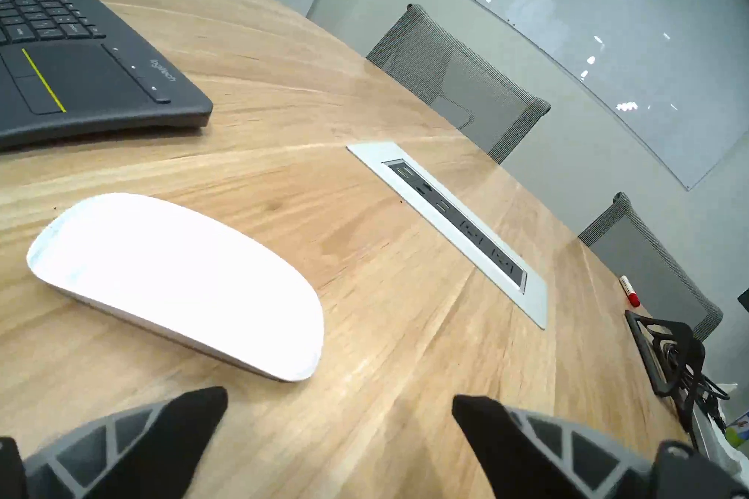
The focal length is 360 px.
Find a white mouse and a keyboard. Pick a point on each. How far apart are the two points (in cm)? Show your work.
White mouse: pixel (145, 259), depth ≈ 12.4 cm
Keyboard: pixel (39, 62), depth ≈ 15.7 cm
Offset across the image ≈ 14.8 cm
Depth offset = 15.7 − 12.4 = 3.3 cm
Total distance = √(offset across the image² + depth offset²) = √(14.8² + 3.3²) = 15.2 cm
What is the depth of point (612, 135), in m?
1.921
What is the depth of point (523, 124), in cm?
81.9
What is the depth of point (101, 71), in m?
0.177
